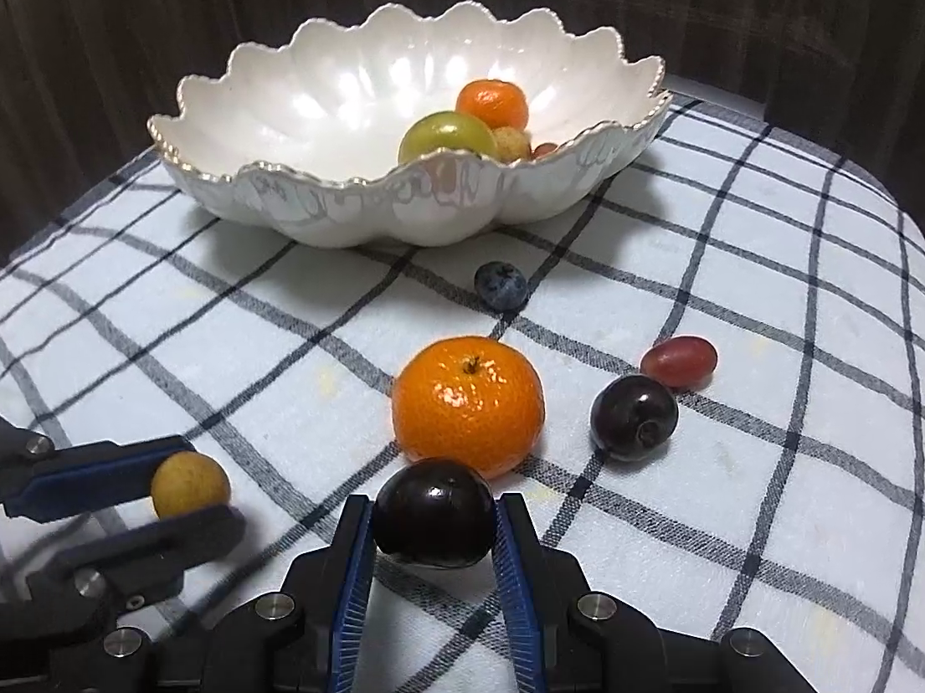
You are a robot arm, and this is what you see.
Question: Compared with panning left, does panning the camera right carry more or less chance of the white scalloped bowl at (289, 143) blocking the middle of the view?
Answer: less

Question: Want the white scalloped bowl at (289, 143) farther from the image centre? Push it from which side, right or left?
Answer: right

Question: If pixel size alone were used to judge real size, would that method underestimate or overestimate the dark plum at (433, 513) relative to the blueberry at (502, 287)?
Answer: overestimate

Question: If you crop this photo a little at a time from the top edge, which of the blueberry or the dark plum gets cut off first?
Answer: the blueberry

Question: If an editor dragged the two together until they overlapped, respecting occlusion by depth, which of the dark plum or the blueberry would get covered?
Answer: the blueberry

